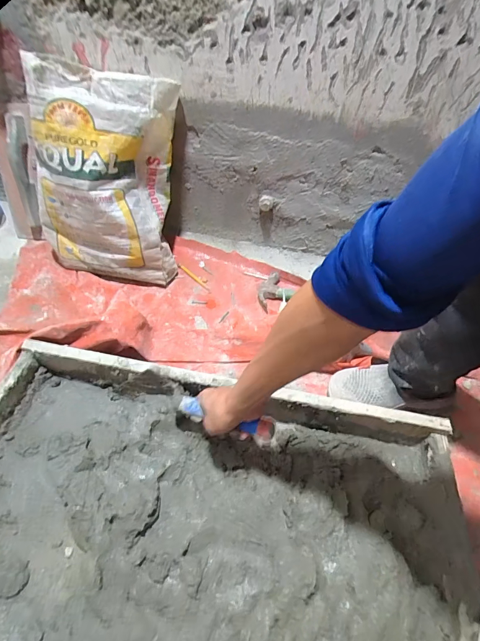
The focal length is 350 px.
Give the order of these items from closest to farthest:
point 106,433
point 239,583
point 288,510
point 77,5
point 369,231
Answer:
point 369,231, point 239,583, point 288,510, point 106,433, point 77,5

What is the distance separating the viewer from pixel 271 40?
2.207ft

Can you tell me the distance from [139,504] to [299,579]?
0.245 meters

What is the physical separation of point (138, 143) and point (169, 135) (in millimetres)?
108

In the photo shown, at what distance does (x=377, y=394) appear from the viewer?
0.666m

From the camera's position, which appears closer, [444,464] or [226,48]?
[444,464]

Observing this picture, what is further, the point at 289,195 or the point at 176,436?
the point at 289,195

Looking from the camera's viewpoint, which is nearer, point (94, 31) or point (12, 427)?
point (12, 427)

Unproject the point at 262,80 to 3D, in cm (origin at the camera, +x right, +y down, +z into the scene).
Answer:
(4.6, -50.4, 72.6)

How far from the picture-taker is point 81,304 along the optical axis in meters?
0.820

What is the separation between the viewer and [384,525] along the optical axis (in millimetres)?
531

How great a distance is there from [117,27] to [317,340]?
0.775 meters

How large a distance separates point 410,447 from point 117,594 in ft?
1.680

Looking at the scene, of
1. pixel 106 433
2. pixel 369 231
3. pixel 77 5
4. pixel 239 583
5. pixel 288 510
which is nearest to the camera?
pixel 369 231

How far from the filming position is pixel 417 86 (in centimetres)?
68.7

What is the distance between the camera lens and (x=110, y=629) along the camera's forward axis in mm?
427

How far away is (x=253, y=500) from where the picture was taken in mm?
551

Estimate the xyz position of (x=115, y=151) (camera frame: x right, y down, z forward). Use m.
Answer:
(-0.252, -0.339, 0.696)

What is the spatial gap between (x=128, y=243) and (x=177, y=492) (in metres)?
0.532

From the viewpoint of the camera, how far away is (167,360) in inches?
28.97

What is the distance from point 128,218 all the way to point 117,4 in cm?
39.9

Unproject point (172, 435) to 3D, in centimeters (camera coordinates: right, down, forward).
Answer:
(-11.9, 20.2, 60.9)

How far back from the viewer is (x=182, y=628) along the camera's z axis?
0.425m
